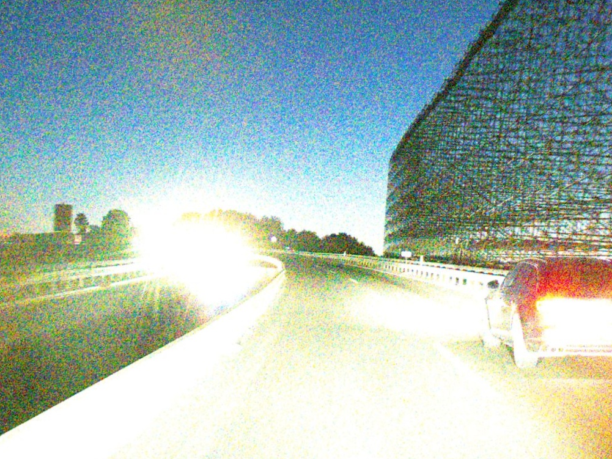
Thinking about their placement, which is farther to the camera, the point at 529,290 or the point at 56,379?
the point at 529,290

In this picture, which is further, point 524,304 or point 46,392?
point 524,304

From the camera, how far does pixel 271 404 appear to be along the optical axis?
985cm

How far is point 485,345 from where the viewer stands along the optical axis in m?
16.0

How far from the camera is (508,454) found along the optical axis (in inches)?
290

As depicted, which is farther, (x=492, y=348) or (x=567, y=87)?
(x=567, y=87)

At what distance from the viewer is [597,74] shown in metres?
42.5

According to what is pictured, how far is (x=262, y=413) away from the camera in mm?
9348

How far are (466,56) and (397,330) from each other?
61.5m

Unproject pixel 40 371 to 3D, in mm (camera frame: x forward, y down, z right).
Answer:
(12396, 1664, -3250)

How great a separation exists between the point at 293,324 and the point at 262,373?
7.78 meters

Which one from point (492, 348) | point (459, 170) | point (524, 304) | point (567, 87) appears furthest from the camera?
point (459, 170)

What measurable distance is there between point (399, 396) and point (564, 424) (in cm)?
224

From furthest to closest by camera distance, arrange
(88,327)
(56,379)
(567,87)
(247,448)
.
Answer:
(567,87) > (88,327) > (56,379) > (247,448)

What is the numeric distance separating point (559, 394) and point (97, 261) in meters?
30.7

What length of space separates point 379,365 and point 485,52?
64.1 metres

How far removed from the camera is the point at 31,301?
2812 centimetres

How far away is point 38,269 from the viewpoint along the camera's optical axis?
1212 inches

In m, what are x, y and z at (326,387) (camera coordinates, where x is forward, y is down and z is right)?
(10.86, 1.66, 0.22)

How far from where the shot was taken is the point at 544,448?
757cm

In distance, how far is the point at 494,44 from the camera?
61.2m

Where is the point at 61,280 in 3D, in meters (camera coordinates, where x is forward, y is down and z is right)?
(32.63, 1.56, -7.88)

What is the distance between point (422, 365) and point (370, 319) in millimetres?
8693
